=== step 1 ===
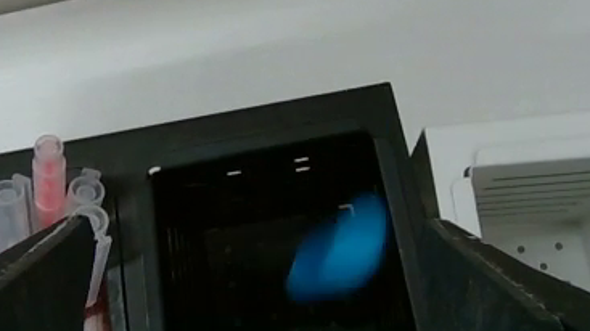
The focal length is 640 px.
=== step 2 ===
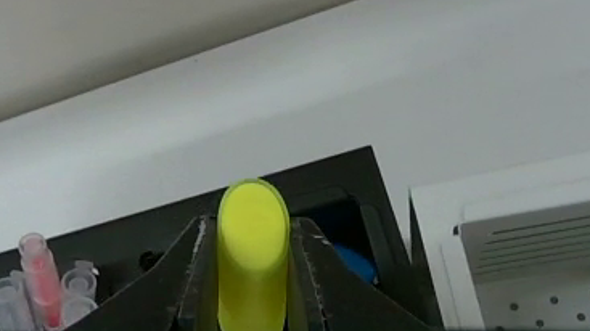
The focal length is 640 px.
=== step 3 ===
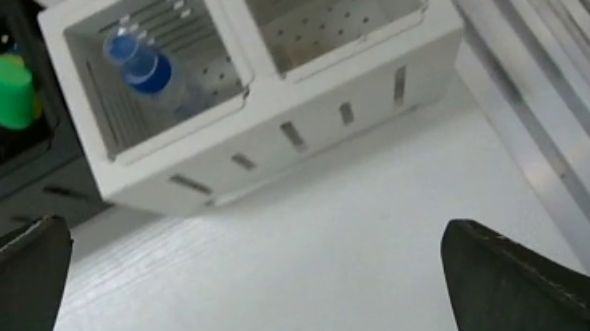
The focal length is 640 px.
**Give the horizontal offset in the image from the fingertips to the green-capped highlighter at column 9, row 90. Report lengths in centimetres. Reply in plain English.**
Seen from the wrist camera, the green-capped highlighter at column 9, row 90 is offset from the fingertips by 12.1 cm left.

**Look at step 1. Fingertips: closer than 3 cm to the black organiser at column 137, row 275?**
no

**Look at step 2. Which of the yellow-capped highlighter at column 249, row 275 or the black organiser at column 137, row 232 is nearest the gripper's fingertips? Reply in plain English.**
Weighing the yellow-capped highlighter at column 249, row 275 against the black organiser at column 137, row 232, the one closer to the hand is the yellow-capped highlighter.

